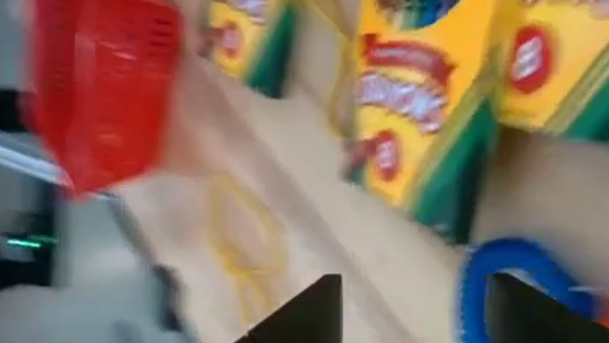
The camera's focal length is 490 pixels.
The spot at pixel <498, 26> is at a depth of 5.1 inches.
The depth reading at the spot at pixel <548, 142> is 5.7 inches.
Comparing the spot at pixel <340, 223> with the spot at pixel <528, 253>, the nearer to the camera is the spot at pixel <528, 253>.
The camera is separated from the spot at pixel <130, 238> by 17.5 inches.
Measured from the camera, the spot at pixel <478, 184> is 5.7 inches away.
